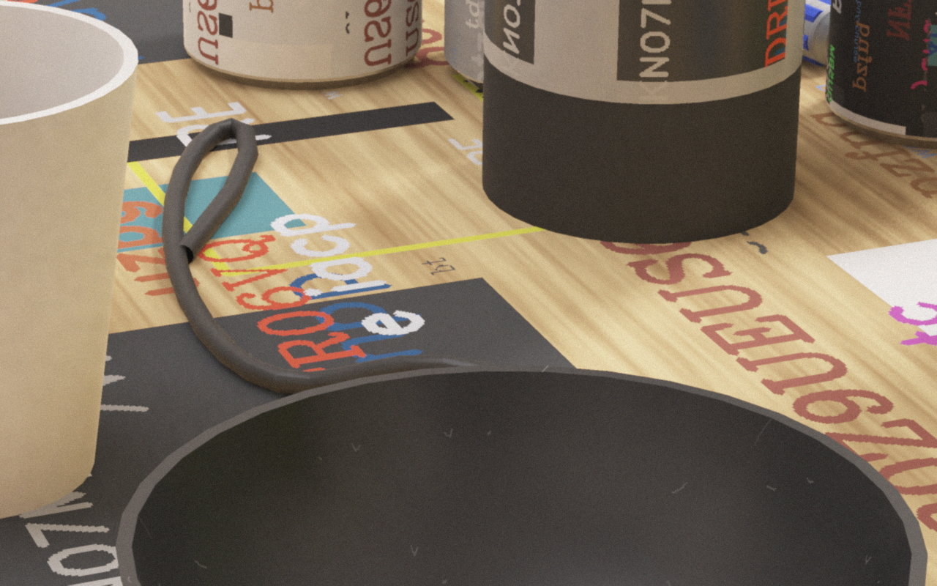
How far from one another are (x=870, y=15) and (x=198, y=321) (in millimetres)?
236

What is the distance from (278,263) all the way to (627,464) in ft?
0.678

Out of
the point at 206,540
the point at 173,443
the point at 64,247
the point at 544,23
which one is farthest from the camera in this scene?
the point at 544,23

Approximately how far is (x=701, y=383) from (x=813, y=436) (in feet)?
0.470

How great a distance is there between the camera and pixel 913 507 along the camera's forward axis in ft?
2.377

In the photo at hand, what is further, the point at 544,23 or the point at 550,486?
the point at 544,23

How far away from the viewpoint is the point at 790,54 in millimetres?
867

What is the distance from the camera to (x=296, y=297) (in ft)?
2.721

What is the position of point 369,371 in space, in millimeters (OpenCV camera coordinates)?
(-24, 19, 777)

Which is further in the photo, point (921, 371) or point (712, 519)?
point (921, 371)

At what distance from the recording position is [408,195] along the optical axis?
2.937 feet

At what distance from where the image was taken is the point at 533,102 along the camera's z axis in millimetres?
862

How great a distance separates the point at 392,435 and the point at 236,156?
257mm

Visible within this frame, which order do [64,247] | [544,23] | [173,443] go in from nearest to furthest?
[64,247] < [173,443] < [544,23]

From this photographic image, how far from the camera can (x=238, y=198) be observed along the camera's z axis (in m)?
0.883

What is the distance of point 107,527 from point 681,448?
0.135 m

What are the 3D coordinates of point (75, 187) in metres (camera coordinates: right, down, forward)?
(-0.084, -0.022, 0.685)

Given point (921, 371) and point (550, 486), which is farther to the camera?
point (921, 371)

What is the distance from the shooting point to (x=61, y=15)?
0.731m

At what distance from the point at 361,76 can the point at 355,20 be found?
0.018 metres

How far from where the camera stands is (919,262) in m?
0.855

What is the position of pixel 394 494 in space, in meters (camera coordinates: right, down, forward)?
(-0.015, 0.042, 0.664)

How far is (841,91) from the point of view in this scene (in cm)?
94.2
